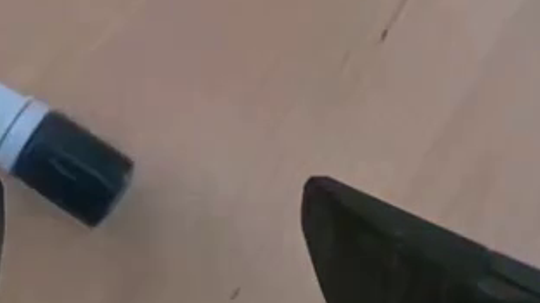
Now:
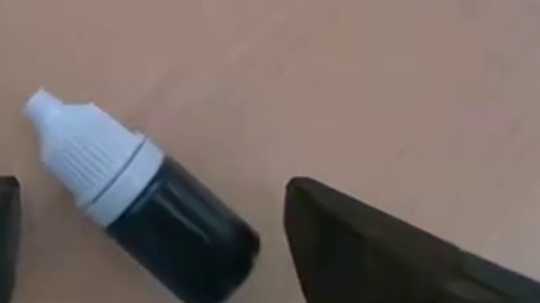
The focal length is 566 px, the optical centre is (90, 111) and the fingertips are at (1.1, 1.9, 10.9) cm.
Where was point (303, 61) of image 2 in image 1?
[163, 26]
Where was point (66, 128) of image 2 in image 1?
out of view
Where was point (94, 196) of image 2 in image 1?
out of view
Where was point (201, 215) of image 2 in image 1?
[82, 151]
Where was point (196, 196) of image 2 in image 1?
[76, 137]
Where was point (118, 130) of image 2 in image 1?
[10, 95]
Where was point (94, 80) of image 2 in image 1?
out of view
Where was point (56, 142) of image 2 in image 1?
out of view
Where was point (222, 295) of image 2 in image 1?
[108, 211]
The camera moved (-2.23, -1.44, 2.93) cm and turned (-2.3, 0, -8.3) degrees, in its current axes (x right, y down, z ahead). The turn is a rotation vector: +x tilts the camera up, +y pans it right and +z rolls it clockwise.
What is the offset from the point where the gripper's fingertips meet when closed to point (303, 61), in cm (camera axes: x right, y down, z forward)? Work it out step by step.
In image 1: (163, 26)
Lens distortion: small
Corrected for the turn = (163, 26) rotated by (2.3, 0, 8.3) degrees = (177, 14)
Disparity in x = 177 − 303 = -126 px
Pixels from centre = 177 − 90 = 87 px
Depth = (focal length × move right − pixels from centre × move ahead) / disparity = (566 × (-2.23) − 87 × 2.93) / (-126) = (-1262.18 − 254.91) / (-126) = -1517.09 / (-126) = 12.0 cm
Right of the camera = (x − centre x) × depth / focal length = (303 − 90) × 12.0 / 566 = 4.5 cm
Down from the camera = (y − centre y) × depth / focal length = (61 − 111) × 12.0 / 566 = -1.1 cm
Offset = (right, down, depth) − fingertips = (4.5, -1.1, 12.0) − (1.1, 1.9, 10.9) = (3.4, -3.0, 1.1) cm
Is that point where the fingertips would close? no
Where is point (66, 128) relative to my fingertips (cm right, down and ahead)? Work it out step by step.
In image 1: out of view, so can't triangulate
Depth by eye ≈ 9.9 cm
Right of the camera = (x − centre x) × depth / focal length = (66 − 90) × 9.9 / 566 = -0.4 cm
Down from the camera = (y − centre y) × depth / focal length = (128 − 111) × 9.9 / 566 = 0.3 cm
Offset = (right, down, depth) − fingertips = (-0.4, 0.3, 9.9) − (1.1, 1.9, 10.9) = (-1.5, -1.6, -1.0) cm
Is that point where the fingertips would close? maybe
